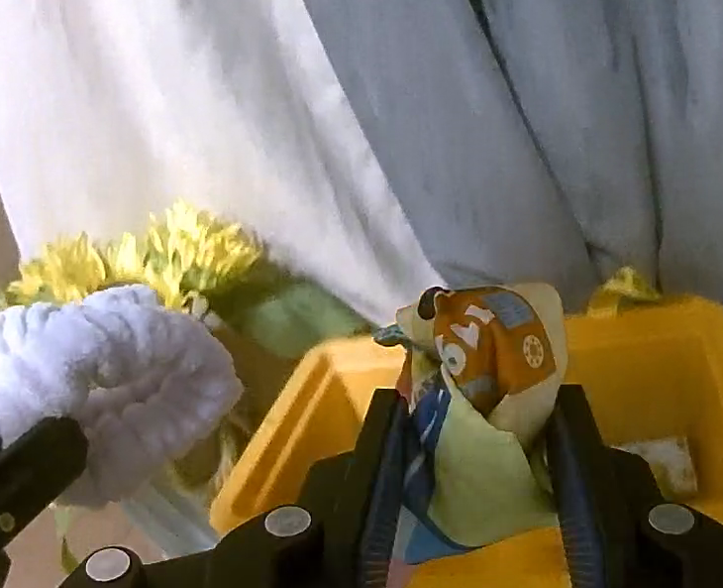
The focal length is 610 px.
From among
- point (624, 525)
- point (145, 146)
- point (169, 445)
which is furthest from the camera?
point (145, 146)

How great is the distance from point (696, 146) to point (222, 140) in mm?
324

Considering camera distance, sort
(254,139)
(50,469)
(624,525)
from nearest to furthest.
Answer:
(624,525) < (50,469) < (254,139)

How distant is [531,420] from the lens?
0.339 feet

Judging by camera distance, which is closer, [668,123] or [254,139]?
[668,123]

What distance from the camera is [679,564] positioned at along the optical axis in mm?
64

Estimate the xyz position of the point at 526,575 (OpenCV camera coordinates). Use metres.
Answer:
(0.074, 0.138, 0.266)

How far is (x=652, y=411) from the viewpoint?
0.39m

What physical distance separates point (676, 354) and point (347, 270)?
0.25m

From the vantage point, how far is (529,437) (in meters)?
0.10

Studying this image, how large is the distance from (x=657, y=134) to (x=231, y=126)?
301mm

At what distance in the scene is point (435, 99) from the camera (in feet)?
1.20

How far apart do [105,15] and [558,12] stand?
35.0 cm

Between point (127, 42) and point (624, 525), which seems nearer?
point (624, 525)

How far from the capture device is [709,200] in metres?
0.33

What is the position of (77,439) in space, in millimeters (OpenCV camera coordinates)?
(-80, 41, 153)

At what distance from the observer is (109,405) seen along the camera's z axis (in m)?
0.17

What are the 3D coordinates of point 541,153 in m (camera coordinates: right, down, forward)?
(0.118, -0.093, 0.385)

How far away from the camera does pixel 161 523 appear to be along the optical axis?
0.44 m

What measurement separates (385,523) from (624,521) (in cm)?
3.5

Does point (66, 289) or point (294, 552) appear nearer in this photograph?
point (294, 552)

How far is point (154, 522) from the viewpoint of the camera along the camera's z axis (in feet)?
1.43

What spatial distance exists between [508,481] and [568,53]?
1.040 feet
